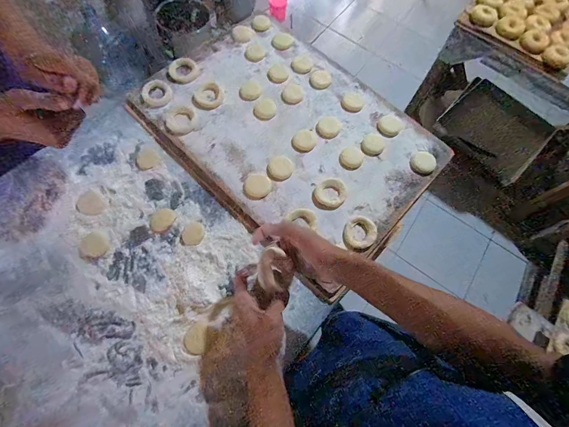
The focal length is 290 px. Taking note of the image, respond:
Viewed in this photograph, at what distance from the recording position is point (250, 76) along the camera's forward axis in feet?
2.205

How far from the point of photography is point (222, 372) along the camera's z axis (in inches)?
18.35

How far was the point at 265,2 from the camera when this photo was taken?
2.085m

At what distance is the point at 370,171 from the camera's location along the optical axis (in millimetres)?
593

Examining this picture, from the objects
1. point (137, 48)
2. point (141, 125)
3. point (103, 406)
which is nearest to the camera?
point (103, 406)

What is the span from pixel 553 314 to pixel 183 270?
0.558 metres

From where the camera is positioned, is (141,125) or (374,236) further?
(141,125)

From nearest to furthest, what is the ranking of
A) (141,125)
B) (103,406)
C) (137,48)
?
(103,406)
(141,125)
(137,48)

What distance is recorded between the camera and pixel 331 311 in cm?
50.7

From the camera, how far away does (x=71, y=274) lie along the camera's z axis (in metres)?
0.502

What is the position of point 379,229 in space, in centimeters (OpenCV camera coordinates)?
(18.0, 3.1, 54.2)

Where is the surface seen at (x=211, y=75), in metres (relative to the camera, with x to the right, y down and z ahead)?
(-0.167, -0.318, 0.665)

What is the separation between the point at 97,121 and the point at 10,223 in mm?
253

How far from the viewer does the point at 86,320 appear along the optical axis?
1.581 feet

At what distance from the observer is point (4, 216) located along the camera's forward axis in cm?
53.4

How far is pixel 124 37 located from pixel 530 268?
6.709 feet

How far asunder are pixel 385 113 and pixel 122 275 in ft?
2.072

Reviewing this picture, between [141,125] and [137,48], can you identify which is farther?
[137,48]

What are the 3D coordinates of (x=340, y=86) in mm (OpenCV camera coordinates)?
(134, -301, 680)

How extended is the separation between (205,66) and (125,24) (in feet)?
4.434

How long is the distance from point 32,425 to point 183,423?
8.55 inches

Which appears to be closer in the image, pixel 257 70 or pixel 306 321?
pixel 306 321

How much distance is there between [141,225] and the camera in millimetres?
549
